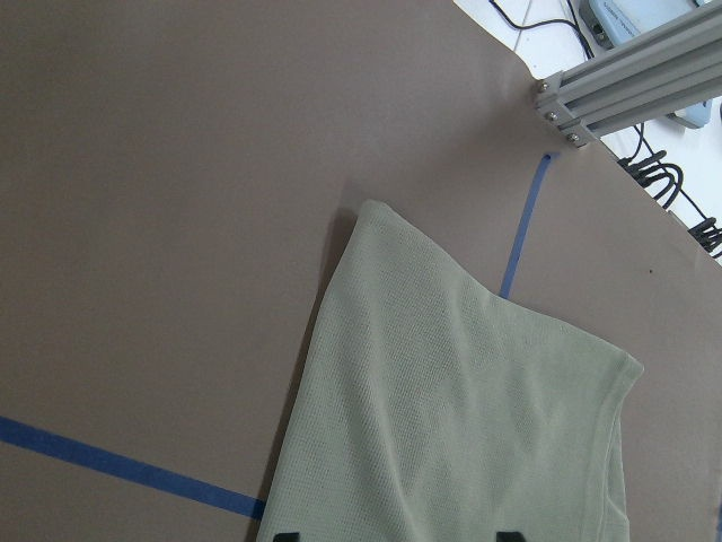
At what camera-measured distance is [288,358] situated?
317 millimetres

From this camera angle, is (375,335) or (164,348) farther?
(375,335)

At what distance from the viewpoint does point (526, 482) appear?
41.1cm

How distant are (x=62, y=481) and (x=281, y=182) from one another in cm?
19.8

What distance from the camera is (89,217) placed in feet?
0.880

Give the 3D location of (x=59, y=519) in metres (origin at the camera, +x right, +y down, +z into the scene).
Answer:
(-0.143, 0.116, 0.247)

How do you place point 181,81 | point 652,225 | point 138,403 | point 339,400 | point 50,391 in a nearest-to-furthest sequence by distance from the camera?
point 50,391 < point 138,403 < point 181,81 < point 339,400 < point 652,225

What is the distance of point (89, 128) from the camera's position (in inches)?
10.74

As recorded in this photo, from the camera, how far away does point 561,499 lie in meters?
0.431

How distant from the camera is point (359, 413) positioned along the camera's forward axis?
1.110 ft

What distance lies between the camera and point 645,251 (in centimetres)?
54.0

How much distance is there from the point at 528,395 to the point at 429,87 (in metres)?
0.256

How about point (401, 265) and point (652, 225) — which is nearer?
point (401, 265)

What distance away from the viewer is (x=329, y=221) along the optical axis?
343mm

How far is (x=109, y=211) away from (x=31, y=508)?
14.6 centimetres

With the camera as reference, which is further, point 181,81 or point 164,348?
point 181,81

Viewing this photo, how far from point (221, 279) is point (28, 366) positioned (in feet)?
0.335

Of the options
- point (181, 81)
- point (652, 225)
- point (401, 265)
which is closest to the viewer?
point (181, 81)

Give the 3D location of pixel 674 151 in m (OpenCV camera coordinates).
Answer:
(0.463, -0.181, 0.775)

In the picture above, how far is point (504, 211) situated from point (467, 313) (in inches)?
3.78

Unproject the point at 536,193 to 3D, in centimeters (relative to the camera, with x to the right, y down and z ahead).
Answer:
(15.2, -7.0, 45.7)

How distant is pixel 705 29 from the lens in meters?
0.347
